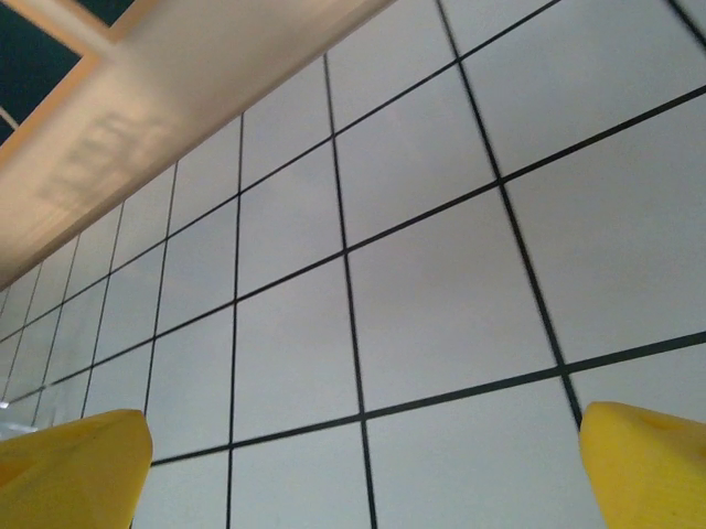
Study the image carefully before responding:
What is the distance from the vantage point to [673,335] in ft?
0.527

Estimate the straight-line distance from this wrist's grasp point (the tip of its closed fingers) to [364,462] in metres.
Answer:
0.136

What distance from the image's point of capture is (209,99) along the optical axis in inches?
17.19

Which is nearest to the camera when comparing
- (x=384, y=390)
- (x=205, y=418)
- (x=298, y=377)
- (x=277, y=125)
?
(x=384, y=390)

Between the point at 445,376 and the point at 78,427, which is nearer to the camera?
the point at 78,427

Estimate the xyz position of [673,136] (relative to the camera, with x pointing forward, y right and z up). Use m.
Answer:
(0.185, 0.138, 0.057)

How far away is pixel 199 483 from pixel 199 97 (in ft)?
1.153

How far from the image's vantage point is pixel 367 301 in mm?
249

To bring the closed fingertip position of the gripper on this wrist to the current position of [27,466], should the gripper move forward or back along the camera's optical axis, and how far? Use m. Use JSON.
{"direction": "back", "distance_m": 0.022}

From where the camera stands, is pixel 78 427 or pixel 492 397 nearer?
pixel 78 427

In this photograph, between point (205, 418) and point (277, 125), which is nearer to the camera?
point (205, 418)

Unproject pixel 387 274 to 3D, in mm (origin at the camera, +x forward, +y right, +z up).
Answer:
(247, 20, -3)

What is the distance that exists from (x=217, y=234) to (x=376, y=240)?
163 millimetres

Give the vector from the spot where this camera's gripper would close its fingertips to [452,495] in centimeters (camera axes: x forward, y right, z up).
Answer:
(9.2, 4.1, -6.3)

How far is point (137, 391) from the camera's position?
0.351 meters

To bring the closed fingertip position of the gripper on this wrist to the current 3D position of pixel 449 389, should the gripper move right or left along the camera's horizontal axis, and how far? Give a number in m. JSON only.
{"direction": "right", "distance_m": 0.043}

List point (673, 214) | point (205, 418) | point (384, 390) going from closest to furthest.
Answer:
point (673, 214)
point (384, 390)
point (205, 418)

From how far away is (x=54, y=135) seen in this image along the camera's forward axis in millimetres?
461

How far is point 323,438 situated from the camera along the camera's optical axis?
233 millimetres

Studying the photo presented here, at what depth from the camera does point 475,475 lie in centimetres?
18.3

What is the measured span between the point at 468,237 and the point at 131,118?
39.2 cm

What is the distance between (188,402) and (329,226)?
0.530 ft

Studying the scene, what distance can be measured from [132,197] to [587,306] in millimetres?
478

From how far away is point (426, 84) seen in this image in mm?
283

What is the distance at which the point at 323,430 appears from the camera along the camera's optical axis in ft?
0.771

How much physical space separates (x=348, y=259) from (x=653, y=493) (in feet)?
0.687

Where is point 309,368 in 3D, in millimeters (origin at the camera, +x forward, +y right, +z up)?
(256, -25, -58)
